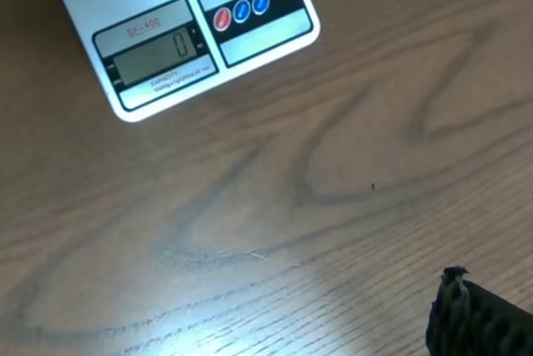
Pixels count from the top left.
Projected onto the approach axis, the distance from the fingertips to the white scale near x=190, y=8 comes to 26 cm.
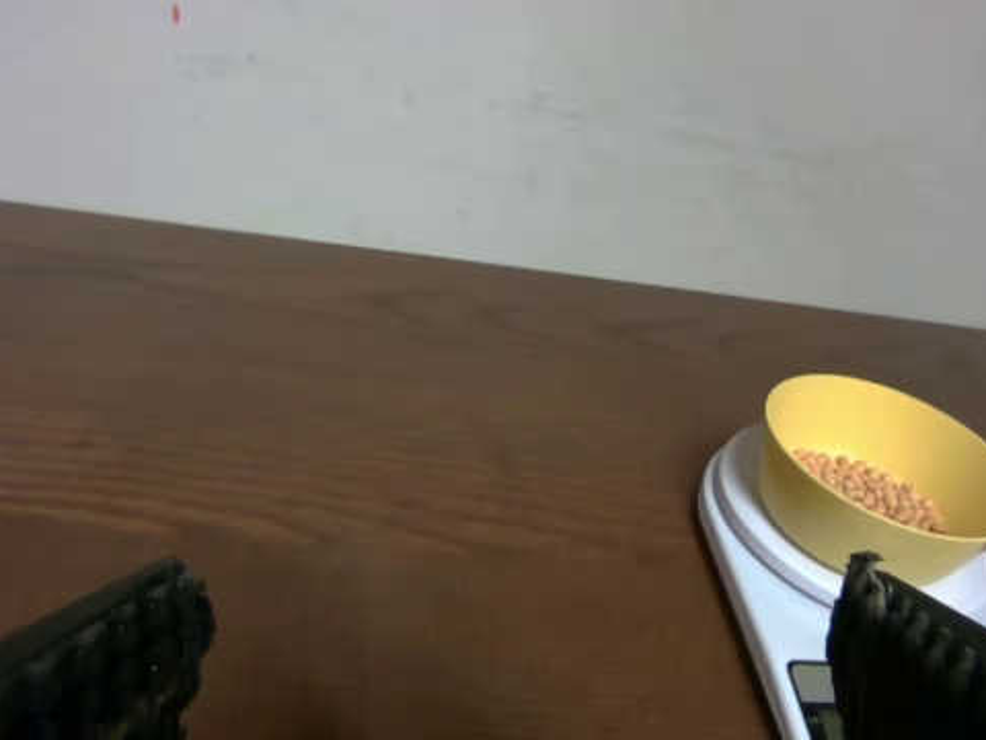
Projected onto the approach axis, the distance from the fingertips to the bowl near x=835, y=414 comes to 25 cm.
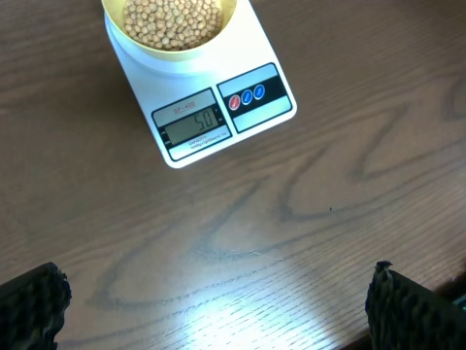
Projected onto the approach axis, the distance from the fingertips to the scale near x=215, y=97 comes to 26 cm.
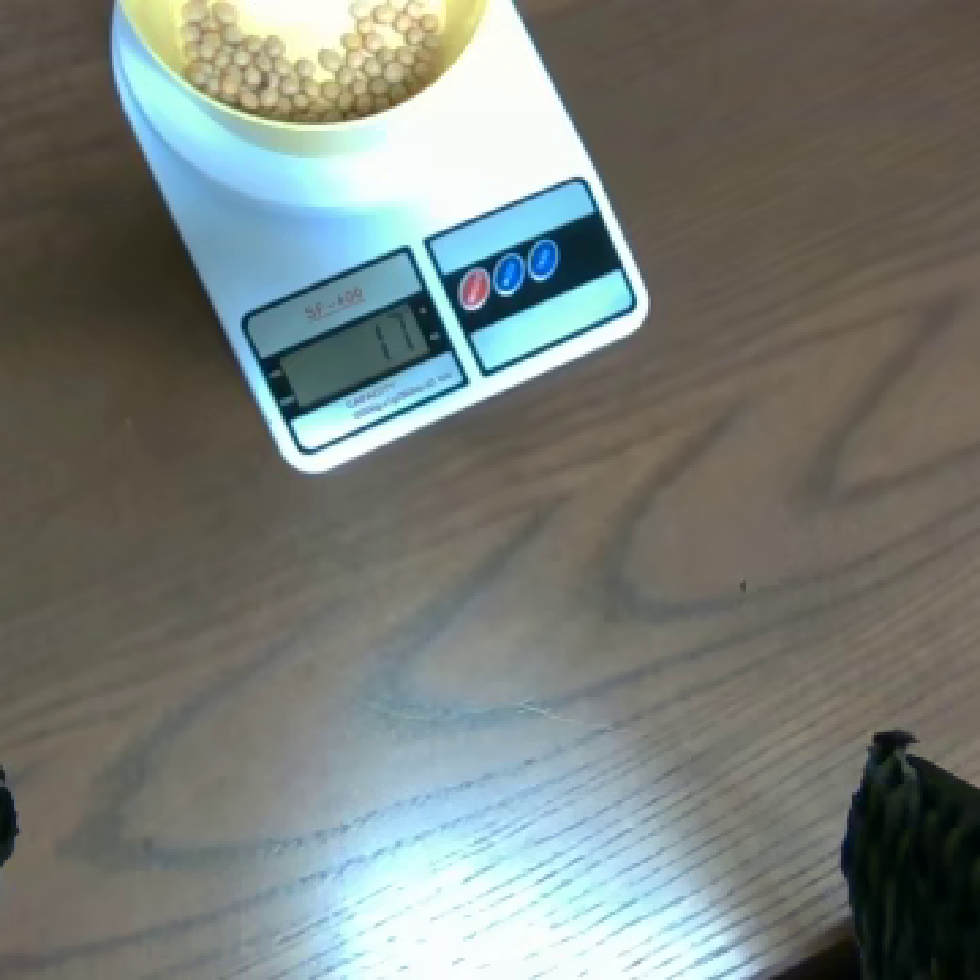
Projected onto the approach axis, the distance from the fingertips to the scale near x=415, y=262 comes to 26 cm.
